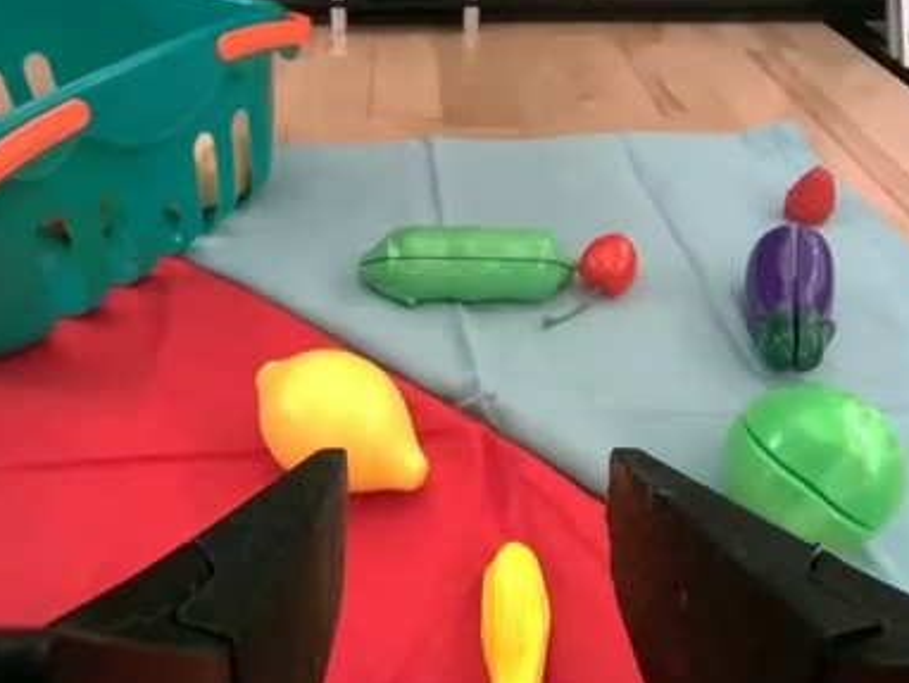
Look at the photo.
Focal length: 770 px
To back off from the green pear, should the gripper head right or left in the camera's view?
left
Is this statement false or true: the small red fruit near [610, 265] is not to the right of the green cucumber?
false
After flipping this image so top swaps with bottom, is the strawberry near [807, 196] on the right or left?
right
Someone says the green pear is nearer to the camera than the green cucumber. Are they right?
yes
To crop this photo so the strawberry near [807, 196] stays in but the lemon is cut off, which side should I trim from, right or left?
left
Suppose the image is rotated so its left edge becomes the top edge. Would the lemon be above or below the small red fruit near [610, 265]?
above
